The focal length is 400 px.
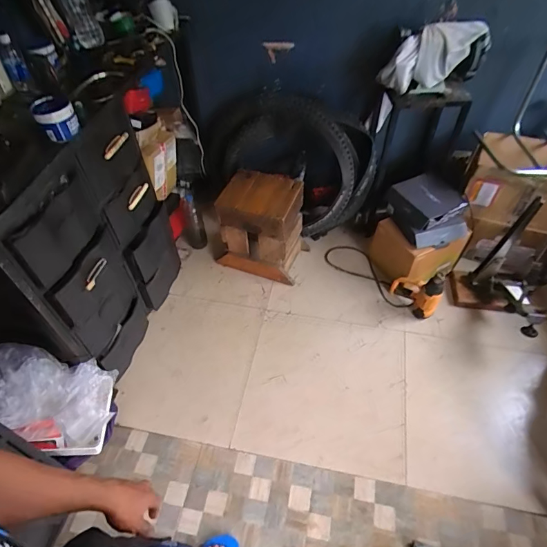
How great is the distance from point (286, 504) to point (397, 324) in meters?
0.821

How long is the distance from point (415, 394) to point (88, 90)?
5.069ft

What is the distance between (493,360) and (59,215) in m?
1.614

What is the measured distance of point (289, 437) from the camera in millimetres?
1405

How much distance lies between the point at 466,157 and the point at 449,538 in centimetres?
154.1

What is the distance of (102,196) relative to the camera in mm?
1240

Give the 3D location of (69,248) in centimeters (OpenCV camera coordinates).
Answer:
(-59.6, -7.2, 115.5)

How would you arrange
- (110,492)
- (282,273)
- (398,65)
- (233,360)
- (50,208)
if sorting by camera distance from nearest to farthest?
(110,492) → (50,208) → (398,65) → (233,360) → (282,273)

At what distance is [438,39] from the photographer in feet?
4.433

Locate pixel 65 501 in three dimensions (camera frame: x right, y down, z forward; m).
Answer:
(-0.265, 0.290, 0.504)

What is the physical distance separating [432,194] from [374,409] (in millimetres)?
921

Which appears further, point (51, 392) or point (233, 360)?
point (233, 360)

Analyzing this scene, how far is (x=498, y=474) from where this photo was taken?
4.348 ft

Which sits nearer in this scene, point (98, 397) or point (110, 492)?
point (110, 492)

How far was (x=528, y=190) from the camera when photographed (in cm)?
158.8

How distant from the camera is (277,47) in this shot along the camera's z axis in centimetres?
162.2

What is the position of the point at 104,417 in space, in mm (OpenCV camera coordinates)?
(-523, 446, 1224)

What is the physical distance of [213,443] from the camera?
54.91 inches

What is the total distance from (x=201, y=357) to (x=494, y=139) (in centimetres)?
156.3

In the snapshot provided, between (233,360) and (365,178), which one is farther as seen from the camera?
(365,178)

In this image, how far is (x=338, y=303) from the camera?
1767 mm

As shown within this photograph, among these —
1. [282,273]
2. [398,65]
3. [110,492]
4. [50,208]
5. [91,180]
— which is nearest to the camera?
[110,492]

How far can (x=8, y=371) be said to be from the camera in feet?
3.752
